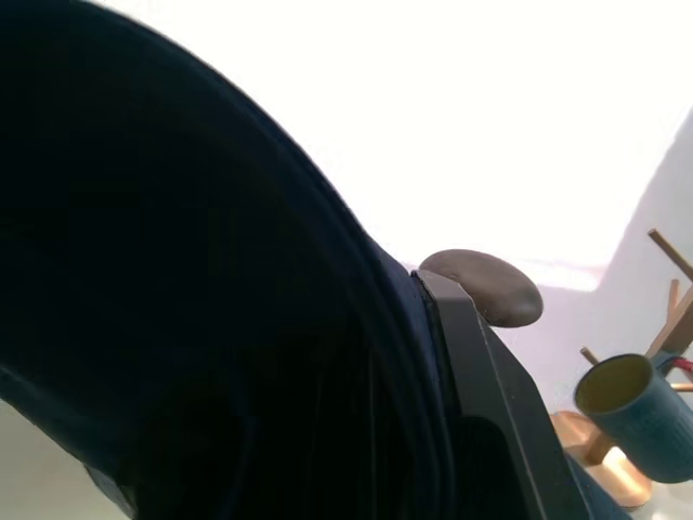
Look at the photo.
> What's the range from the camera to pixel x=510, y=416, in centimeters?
Estimated at 6.1 centimeters.
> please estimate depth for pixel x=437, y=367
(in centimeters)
Approximately 6.7 centimeters.
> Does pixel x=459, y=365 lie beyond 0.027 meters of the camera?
Yes.
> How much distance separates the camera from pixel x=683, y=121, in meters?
Somewhere near 0.518 meters.
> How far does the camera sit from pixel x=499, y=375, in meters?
That's 0.067 meters.
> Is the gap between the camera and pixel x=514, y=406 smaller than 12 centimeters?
Yes.
